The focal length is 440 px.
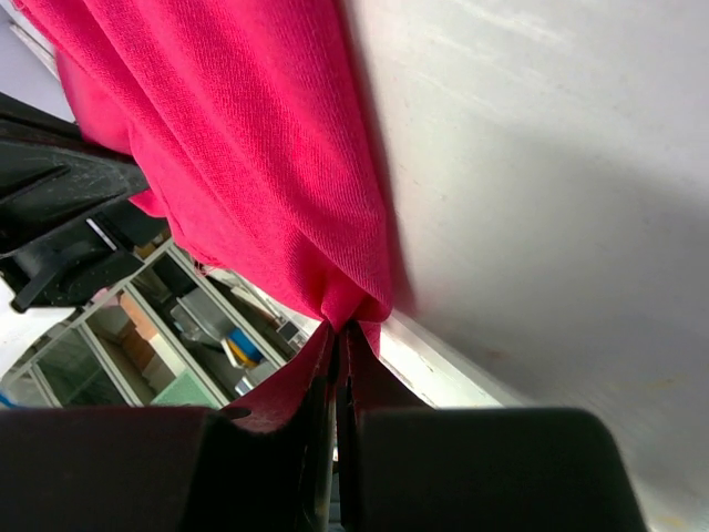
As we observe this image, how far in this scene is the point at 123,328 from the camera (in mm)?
2411

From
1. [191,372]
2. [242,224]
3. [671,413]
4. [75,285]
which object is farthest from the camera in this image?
[191,372]

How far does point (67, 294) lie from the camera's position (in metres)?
0.365

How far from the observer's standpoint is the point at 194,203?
0.483 ft

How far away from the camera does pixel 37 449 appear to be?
3.1 cm

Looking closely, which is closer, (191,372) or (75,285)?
(75,285)

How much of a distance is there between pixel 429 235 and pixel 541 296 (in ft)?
0.077

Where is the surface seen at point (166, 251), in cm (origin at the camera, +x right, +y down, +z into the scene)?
(-103.6, -10.0, 237.9)

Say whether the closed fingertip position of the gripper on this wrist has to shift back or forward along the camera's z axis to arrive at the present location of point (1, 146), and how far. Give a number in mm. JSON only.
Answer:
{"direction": "forward", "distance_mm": 34}

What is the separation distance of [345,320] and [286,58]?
0.080 meters

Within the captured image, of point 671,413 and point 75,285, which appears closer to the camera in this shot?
point 671,413

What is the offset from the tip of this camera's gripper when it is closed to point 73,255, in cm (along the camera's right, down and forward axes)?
(-22.0, -3.0, 19.6)

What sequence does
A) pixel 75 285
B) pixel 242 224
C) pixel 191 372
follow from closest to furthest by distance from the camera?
pixel 242 224, pixel 75 285, pixel 191 372

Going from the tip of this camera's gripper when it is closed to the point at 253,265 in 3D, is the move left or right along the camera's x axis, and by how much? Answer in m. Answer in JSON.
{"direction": "left", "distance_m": 0.028}

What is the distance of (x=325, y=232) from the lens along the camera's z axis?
9.5cm

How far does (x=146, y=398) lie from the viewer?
217.6 centimetres

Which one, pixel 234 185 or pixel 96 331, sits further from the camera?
pixel 96 331

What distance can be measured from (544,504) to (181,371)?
233.5 cm

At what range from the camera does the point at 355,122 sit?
2.78 inches

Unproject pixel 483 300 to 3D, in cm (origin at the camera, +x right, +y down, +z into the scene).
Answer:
(2.5, 0.6, 8.7)

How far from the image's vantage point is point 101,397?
2175 millimetres

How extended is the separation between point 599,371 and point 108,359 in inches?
99.98

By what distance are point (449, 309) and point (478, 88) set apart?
0.222 feet

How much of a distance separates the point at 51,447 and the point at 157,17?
7.9 cm

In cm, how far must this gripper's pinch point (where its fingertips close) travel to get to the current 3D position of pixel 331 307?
2.4

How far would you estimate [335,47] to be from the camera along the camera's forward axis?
0.203ft

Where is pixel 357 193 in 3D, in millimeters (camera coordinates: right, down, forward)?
(0, -14, 84)
